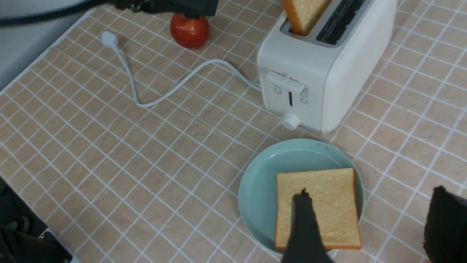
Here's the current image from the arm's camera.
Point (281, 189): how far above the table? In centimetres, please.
2.7

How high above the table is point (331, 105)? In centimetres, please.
10.5

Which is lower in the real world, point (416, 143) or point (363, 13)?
point (416, 143)

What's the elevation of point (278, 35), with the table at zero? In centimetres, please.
17.0

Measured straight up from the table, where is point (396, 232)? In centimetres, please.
0.0

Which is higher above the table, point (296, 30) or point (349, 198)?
point (296, 30)

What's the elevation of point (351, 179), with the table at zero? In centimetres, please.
3.2

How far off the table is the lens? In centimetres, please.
50.6

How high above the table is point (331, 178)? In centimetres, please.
2.9

